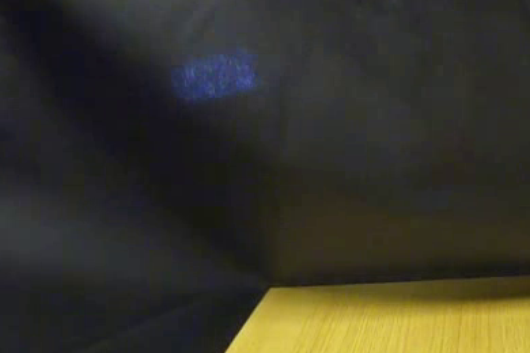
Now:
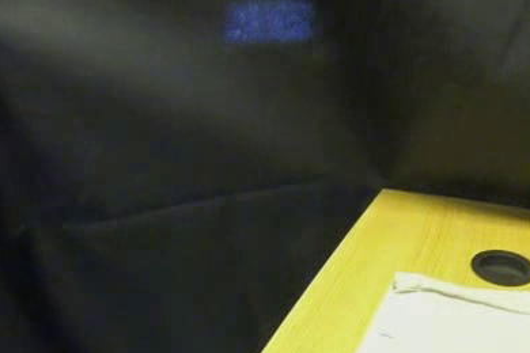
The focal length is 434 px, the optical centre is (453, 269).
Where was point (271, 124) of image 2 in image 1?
[115, 259]
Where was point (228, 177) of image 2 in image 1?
[103, 318]
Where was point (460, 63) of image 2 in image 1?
[253, 146]
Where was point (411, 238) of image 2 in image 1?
out of view
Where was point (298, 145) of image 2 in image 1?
[151, 272]
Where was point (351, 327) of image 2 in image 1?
out of view
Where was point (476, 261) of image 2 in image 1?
out of view
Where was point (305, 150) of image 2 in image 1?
[160, 274]
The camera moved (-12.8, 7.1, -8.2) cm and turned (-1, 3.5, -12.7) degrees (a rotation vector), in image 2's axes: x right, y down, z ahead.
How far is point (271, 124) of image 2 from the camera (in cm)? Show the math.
Match in image 1: (115, 259)
Lens distortion: too large to triangulate
Estimated depth ≈ 35.1 cm
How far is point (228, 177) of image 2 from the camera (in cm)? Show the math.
Match in image 1: (103, 318)
Lens distortion: too large to triangulate
Estimated depth ≈ 36.1 cm
